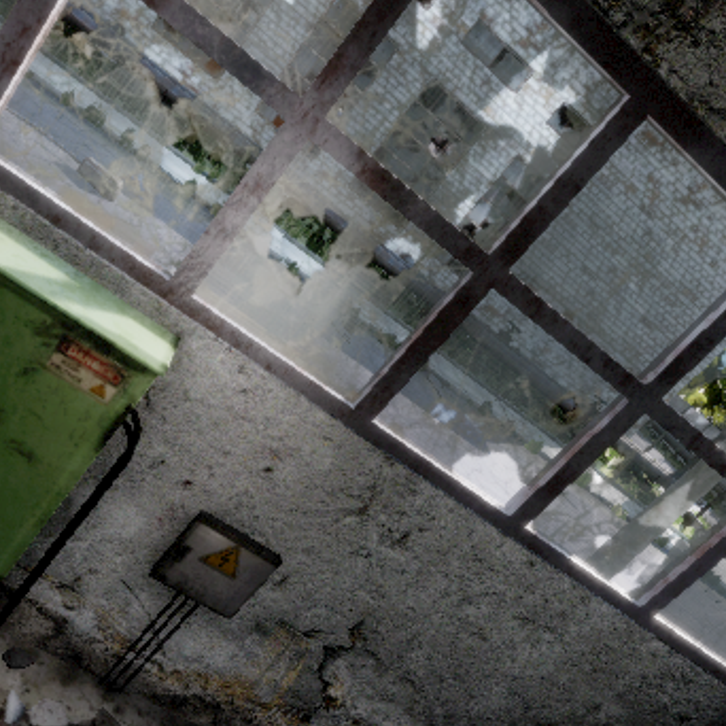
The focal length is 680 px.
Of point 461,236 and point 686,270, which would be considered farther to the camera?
point 686,270

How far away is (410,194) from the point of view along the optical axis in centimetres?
360

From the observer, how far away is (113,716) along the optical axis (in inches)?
180

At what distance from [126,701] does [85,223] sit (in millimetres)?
3339

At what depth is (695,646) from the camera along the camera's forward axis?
5.12m

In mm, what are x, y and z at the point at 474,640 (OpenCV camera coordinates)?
(777, 1959, 4863)

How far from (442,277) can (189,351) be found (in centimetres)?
2535

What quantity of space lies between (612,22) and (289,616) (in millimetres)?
4009

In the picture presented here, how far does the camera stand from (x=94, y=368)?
3296mm

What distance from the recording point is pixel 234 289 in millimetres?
13596

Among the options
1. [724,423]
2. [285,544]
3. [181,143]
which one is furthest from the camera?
[724,423]

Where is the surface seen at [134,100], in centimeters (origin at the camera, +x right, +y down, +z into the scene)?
(-675, -771, 1964)

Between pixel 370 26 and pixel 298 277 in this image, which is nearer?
pixel 370 26

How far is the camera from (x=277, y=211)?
2088cm

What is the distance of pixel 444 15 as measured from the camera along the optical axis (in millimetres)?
24560

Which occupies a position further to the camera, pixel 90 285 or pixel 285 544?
pixel 285 544

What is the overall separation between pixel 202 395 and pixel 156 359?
0.60 m

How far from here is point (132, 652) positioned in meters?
4.65

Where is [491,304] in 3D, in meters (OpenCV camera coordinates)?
(5.41, -2.51, 29.23)

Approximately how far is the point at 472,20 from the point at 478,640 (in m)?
24.7

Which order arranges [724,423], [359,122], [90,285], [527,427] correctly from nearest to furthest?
[90,285]
[527,427]
[359,122]
[724,423]

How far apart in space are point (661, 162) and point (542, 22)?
7.36 meters

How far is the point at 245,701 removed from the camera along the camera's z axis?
16.2ft
